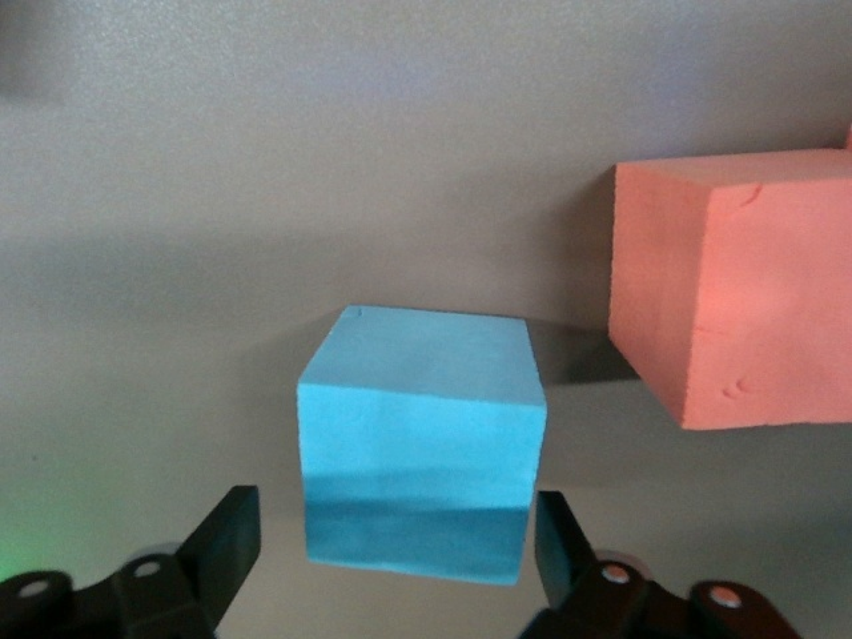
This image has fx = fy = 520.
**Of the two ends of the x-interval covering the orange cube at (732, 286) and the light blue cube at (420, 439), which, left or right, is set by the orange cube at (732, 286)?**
Right

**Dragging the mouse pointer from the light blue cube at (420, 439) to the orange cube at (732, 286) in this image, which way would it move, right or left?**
Right

